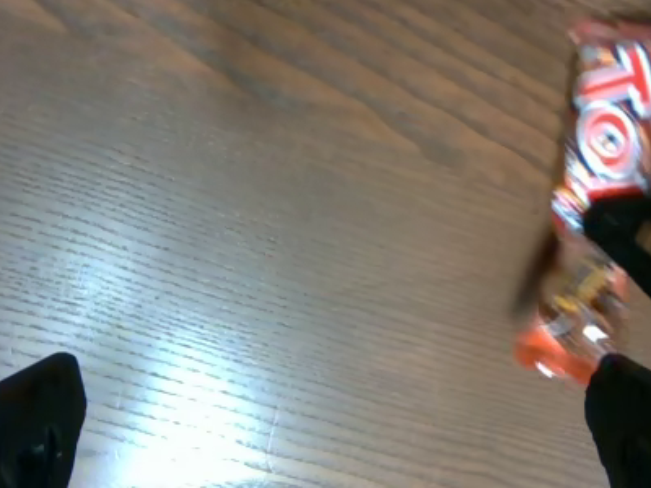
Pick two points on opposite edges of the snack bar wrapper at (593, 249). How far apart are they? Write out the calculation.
Actual size ≈ 17.7 cm
Opposite edges: (572, 377), (633, 23)
Apparent size = √((633 − 572)² + (377 − 23)²) = 359 px
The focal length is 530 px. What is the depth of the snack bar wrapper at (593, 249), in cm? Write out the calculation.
Depth = focal length × actual size / apparent size = 530 × 17.7 / 359 = 26.1 cm
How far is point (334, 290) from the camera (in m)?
0.256
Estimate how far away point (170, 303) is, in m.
0.243
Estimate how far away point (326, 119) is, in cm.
23.9
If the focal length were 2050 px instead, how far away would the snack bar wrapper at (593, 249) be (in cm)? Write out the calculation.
Depth = focal length × actual size / apparent size = 2050 × 17.7 / 359 = 101.1 cm
